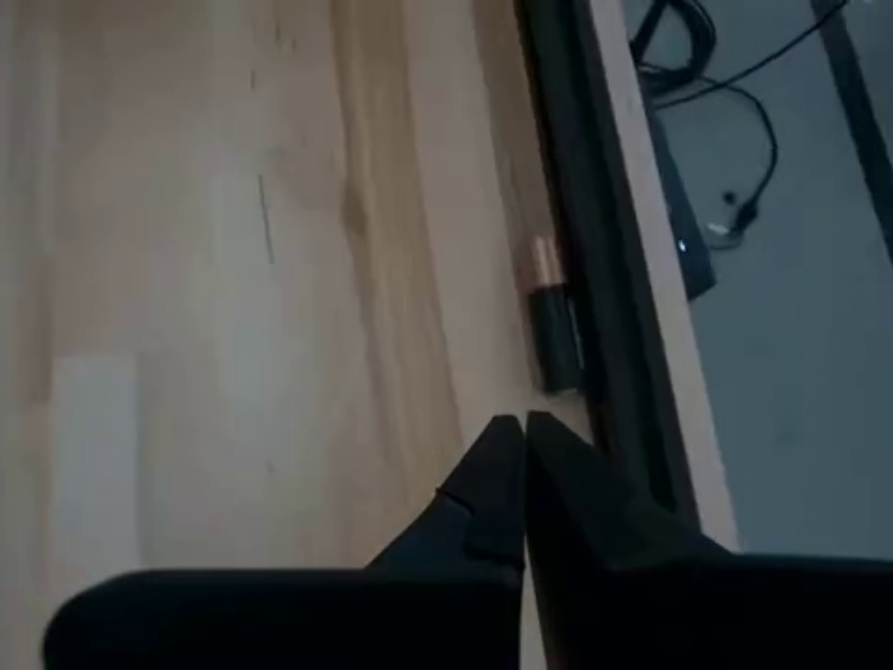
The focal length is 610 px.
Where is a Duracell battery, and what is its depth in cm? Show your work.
Pixel: (551, 317)
Edges: (539, 236), (563, 391)
Size in pixels = √((563 - 539)² + (391 - 236)²) = 157 px
True size ≈ 5.2 cm
Depth = focal length × true size / size in pixels = 610 × 5.2 / 157 = 20.2 cm
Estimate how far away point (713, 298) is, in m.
1.138
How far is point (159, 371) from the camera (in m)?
0.178
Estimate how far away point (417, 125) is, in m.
0.208
